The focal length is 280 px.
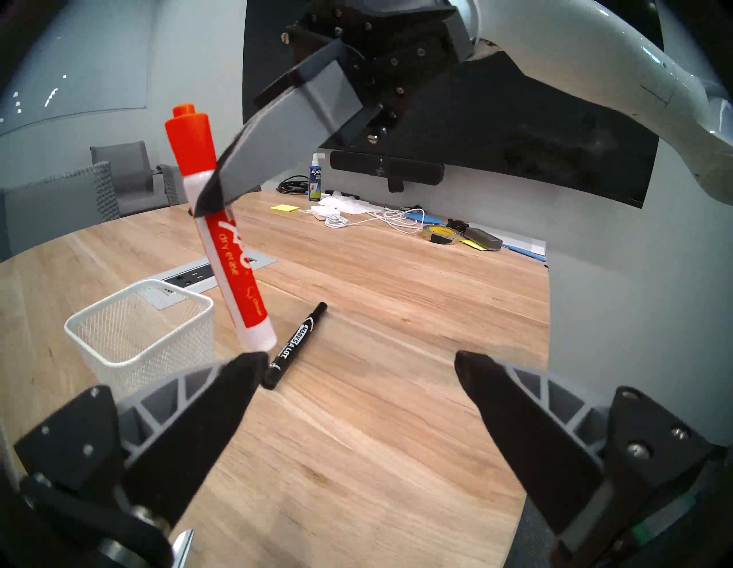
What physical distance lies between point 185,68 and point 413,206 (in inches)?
70.89

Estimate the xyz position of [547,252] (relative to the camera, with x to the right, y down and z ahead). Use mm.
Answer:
(673, -108, 974)

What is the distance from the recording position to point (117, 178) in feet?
5.794

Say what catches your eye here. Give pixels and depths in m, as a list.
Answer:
- red marker (228, 253): 0.121 m

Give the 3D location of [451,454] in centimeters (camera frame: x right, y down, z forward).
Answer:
(7.9, 15.8, 23.9)

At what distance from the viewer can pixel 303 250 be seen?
64.4 centimetres

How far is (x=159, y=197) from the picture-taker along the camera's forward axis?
1930mm

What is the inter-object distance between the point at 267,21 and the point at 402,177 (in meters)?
0.962

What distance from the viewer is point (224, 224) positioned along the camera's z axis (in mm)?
117

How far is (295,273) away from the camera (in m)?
0.532

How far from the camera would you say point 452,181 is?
105.4 cm

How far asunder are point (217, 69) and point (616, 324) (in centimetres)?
234.1

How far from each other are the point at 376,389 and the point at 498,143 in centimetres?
86.6

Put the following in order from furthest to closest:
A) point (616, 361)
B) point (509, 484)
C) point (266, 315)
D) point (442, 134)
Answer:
1. point (616, 361)
2. point (442, 134)
3. point (509, 484)
4. point (266, 315)

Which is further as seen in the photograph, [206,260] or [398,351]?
[206,260]

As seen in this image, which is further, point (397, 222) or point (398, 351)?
point (397, 222)

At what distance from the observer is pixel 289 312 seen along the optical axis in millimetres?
413

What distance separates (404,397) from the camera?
11.63 inches
